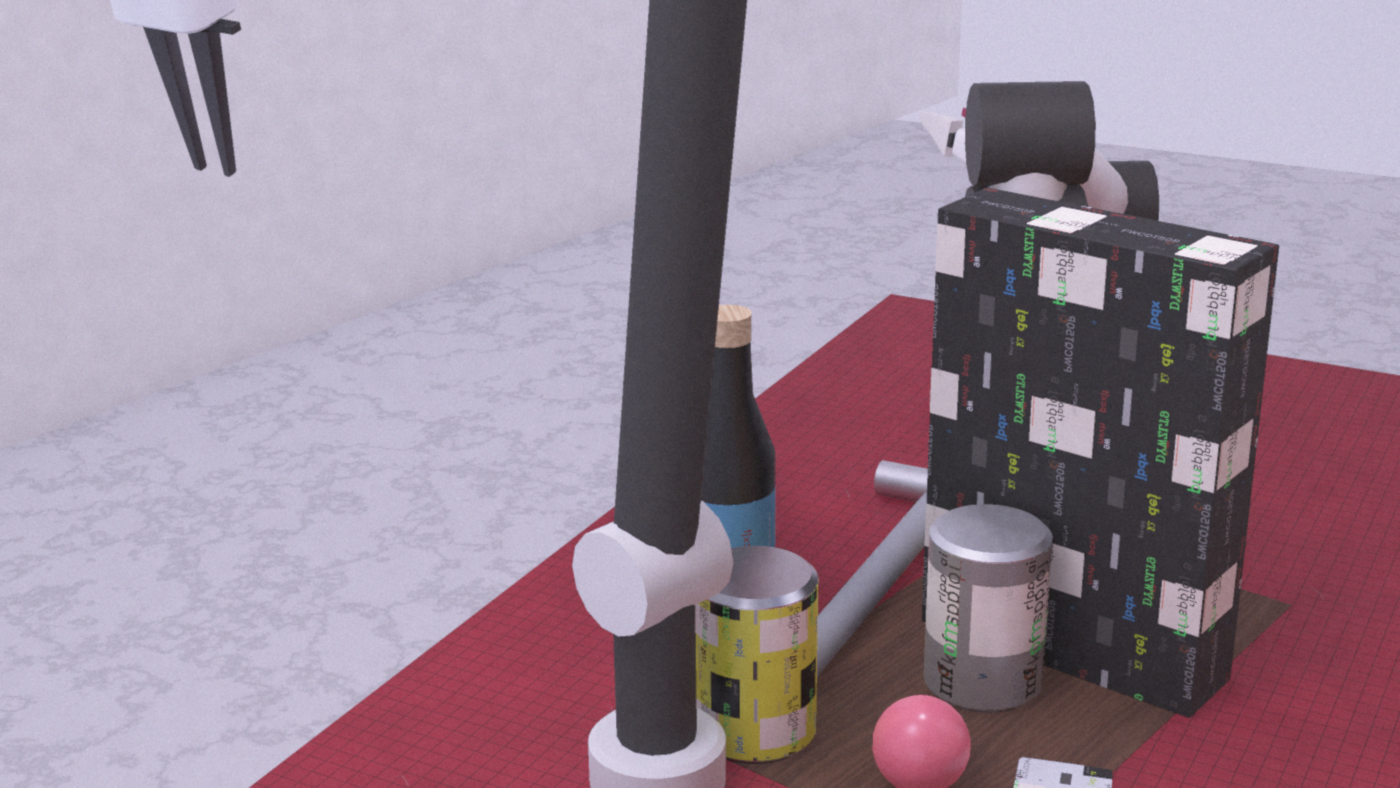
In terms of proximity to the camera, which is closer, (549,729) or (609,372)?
(549,729)

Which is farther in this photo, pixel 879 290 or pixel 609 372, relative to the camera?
pixel 879 290

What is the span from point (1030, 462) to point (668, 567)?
0.912 feet

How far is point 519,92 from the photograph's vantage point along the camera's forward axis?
4620mm

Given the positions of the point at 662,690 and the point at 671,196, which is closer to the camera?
the point at 671,196

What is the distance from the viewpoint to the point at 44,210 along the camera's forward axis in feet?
11.935

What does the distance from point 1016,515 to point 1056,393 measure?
81 millimetres

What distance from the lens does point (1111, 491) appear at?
3.683ft

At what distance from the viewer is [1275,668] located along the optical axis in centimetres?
119.2

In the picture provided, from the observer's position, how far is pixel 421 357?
162.24 inches

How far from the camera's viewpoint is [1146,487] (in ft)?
3.629

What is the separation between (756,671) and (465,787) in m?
0.182

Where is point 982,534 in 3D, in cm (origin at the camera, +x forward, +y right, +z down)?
(112.7, 17.1, 8.5)

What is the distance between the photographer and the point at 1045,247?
43.31 inches

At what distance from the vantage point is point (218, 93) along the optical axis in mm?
1202

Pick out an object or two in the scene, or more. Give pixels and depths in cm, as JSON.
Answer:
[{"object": "ball", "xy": [921, 743], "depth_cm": 103.7}]

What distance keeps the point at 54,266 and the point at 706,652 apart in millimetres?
2930

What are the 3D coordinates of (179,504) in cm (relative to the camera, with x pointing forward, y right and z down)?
(344.3, -96.1, 20.4)
